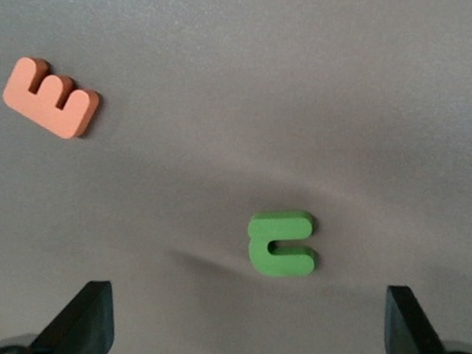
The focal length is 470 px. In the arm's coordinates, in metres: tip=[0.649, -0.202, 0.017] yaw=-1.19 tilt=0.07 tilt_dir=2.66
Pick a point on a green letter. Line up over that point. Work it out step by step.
Green letter: at (261, 248)
Where the gripper would land: (256, 279)
Offset right in the image ~ 0.003 m
Offset up in the image ~ 0.016 m
Image right, in the arm's axes = (cos(yaw), sin(yaw)) = (cos(-1.19), sin(-1.19)) = (0.372, -0.928)
Image up, in the arm's axes = (-sin(yaw), cos(yaw)) = (0.928, 0.372)
Move = offset right * image right + offset up * image up = 0.003 * (0.372, -0.928) + 0.016 * (0.928, 0.372) = (0.016, 0.003) m
Target = tip + move = (0.649, -0.202) + (0.016, 0.003) = (0.665, -0.199) m
Length of the move = sqrt(0.016**2 + 0.003**2) = 0.016 m
Lined up before the move (within 0.02 m)? 0.016 < 0.02, so yes
